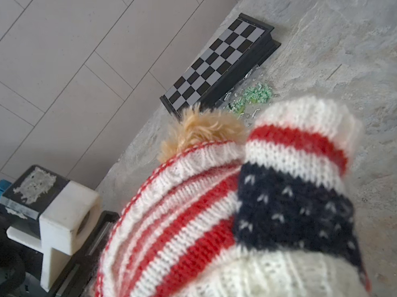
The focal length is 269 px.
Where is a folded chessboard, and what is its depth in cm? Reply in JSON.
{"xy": [215, 62], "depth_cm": 56.0}
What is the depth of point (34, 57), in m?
0.568
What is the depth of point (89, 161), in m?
0.717
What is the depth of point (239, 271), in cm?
7.3
